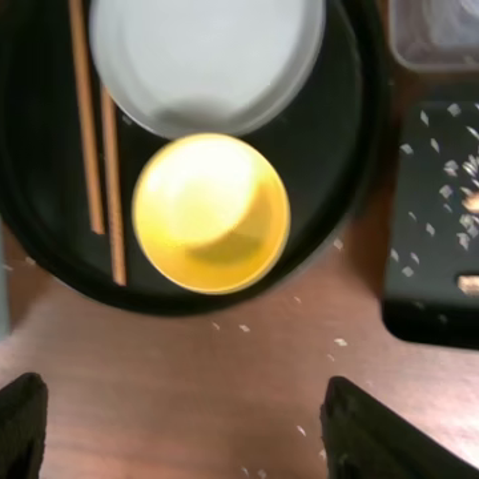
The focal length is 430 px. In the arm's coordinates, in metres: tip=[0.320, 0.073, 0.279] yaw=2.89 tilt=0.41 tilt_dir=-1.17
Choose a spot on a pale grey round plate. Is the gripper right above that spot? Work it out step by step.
Pale grey round plate: pixel (204, 61)
Going straight down, the gripper lands at: (265, 251)
Offset right in the picture ≈ -0.056 m
Offset up in the picture ≈ 0.155 m
Picture right, in the arm's axes = (cos(yaw), sin(yaw)) = (cos(2.89), sin(2.89)) = (-0.969, 0.249)
Picture up, in the arm's axes = (-sin(yaw), cos(yaw)) = (-0.249, -0.969)
Move = offset right · picture right + offset up · picture up = -0.056 · (-0.969, 0.249) + 0.155 · (-0.249, -0.969) = (0.016, -0.164) m
Goal = tip + move = (0.320, 0.073) + (0.016, -0.164) = (0.336, -0.091) m
Length of the move = √(0.016² + (-0.164)²) = 0.165 m
Lined up (within 0.02 m)? 0.165 ≥ 0.02, so no
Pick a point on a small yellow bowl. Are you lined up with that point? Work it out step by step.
Small yellow bowl: pixel (209, 205)
Going straight down, the gripper lands at: (265, 251)
Offset right in the picture ≈ -0.051 m
Offset up in the picture ≈ 0.034 m
Picture right, in the arm's axes = (cos(yaw), sin(yaw)) = (cos(2.89), sin(2.89)) = (-0.969, 0.249)
Picture up, in the arm's axes = (-sin(yaw), cos(yaw)) = (-0.249, -0.969)
Move = offset right · picture right + offset up · picture up = -0.051 · (-0.969, 0.249) + 0.034 · (-0.249, -0.969) = (0.041, -0.046) m
Goal = tip + move = (0.320, 0.073) + (0.041, -0.046) = (0.361, 0.027) m
Length of the move = √(0.041² + (-0.046)²) = 0.062 m
Lined up (within 0.02 m)? 0.062 ≥ 0.02, so no
